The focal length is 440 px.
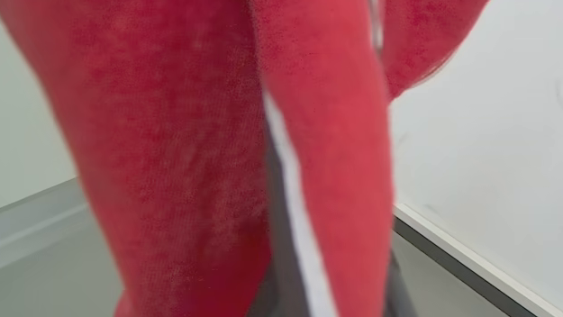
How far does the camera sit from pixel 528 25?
1.441 ft

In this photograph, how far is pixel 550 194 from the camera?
469mm

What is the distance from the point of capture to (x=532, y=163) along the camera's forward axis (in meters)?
0.475

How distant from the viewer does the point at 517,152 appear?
48.5cm

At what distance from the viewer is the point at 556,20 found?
415mm

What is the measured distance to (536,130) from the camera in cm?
46.1

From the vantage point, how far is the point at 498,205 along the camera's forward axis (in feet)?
1.718

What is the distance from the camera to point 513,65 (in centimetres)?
46.2
